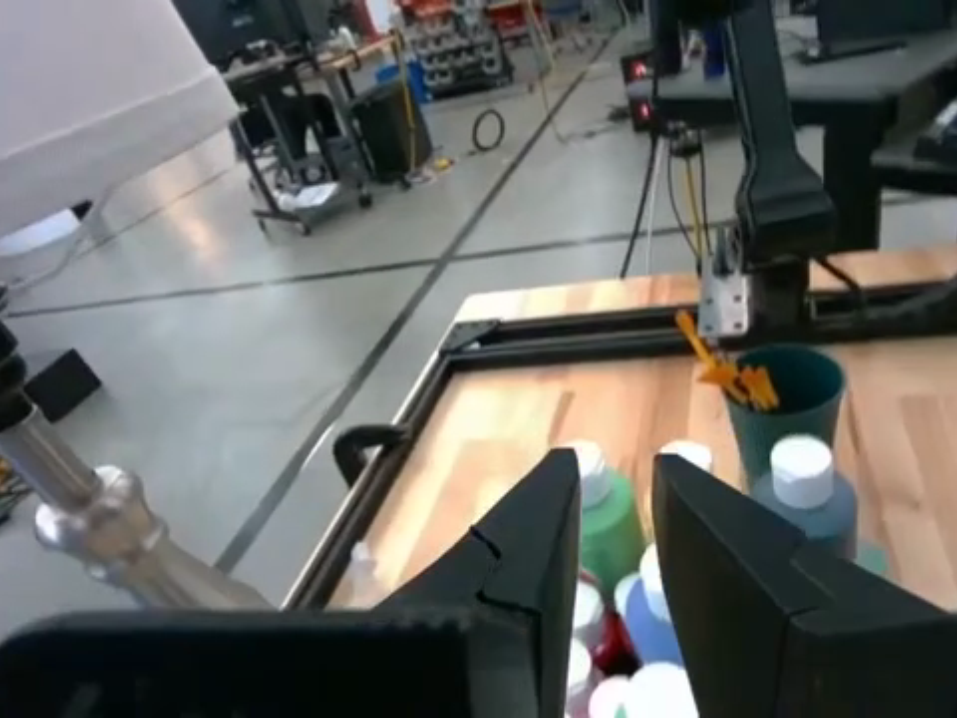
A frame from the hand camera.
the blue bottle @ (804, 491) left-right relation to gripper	right
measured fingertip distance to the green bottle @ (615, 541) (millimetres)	241
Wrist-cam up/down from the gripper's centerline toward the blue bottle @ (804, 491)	down
